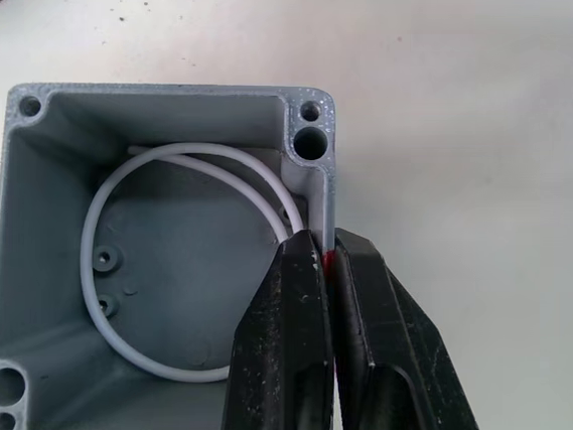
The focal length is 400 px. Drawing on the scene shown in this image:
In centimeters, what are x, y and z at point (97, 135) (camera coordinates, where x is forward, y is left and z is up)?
(10.2, 4.9, 2.1)

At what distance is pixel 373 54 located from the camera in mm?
130

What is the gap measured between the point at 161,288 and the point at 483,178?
0.348 ft

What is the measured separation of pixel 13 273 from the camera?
8.4cm

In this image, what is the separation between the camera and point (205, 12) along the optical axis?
0.130 m

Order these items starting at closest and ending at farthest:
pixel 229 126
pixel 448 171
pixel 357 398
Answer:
pixel 357 398 < pixel 229 126 < pixel 448 171

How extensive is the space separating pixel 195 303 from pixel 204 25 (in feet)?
0.293

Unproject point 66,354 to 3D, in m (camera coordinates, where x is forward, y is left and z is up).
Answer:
(0.092, 0.052, -0.033)

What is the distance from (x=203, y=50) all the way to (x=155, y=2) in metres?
0.023

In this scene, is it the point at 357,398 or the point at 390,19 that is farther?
the point at 390,19

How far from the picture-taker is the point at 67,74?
12.5cm

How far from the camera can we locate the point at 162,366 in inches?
4.15

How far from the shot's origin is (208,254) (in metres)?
0.115

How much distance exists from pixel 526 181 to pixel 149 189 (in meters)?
0.119

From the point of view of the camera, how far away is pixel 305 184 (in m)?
0.099

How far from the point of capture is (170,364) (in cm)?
11.3

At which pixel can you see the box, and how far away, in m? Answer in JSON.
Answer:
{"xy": [161, 263], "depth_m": 0.114}

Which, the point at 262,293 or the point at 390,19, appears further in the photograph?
the point at 390,19
